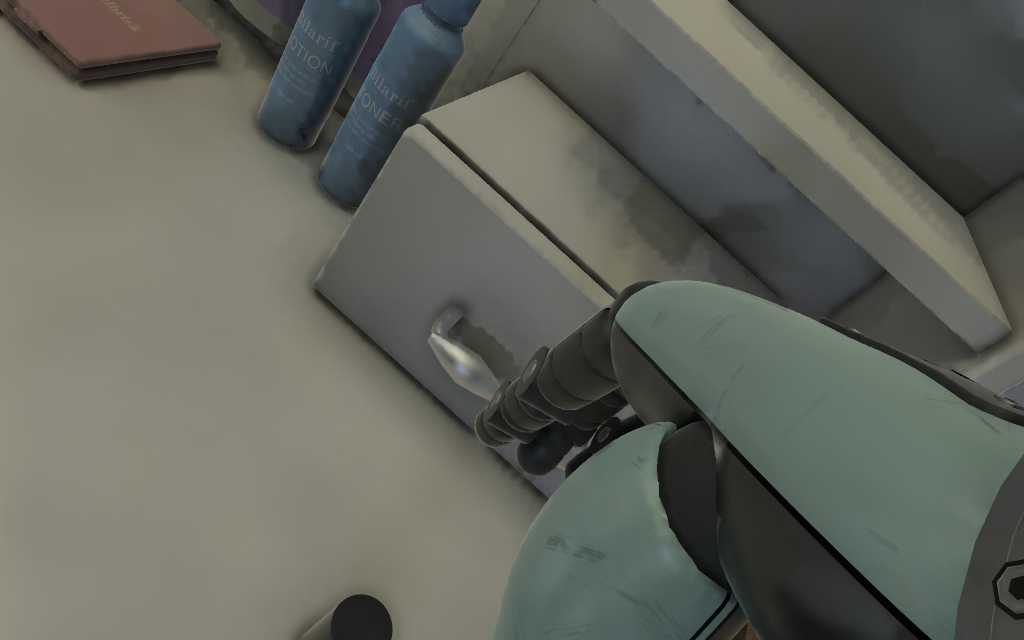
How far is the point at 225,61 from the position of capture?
0.500 meters

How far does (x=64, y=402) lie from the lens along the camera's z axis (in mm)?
293

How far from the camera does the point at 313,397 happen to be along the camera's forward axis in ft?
1.199

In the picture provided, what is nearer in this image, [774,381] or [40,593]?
[774,381]

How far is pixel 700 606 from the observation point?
84mm

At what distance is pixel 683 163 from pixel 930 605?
0.425m

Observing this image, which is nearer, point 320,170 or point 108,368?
point 108,368

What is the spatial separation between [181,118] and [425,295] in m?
0.209

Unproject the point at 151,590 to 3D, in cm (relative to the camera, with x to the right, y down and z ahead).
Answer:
(-14.1, 10.6, 26.8)

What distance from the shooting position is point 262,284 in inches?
15.46

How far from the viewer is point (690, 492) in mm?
84

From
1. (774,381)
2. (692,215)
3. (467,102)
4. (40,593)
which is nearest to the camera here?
(774,381)

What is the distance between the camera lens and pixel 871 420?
0.229ft

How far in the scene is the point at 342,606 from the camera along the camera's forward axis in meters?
0.265

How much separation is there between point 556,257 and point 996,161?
260 mm

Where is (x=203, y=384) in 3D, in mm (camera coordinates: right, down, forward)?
(-150, 31, 334)

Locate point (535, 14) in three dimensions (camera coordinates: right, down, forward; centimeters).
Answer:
(1.5, -19.9, 44.7)

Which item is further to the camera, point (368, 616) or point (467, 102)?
point (467, 102)

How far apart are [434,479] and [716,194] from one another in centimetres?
25.8

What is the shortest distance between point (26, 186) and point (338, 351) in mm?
175

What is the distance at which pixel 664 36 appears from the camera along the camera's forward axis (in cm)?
28.6

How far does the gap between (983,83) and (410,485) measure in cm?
37.8

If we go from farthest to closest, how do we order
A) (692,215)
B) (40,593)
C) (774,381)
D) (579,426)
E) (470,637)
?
(692,215)
(470,637)
(40,593)
(579,426)
(774,381)
